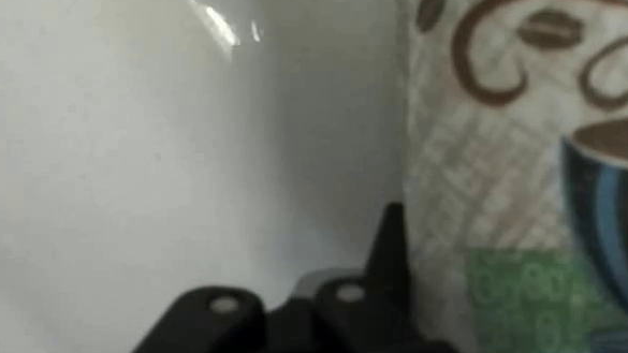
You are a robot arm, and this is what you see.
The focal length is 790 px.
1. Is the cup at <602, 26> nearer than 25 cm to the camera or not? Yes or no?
Yes
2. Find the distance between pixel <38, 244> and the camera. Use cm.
Pixel <38, 244> sits about 18.7 cm away.
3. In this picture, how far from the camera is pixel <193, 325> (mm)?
That's 115 mm.
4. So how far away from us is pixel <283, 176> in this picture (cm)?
Maybe 18.4 cm.
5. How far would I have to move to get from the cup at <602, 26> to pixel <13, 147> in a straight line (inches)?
5.3 in or so.
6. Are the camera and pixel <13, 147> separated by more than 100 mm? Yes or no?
Yes
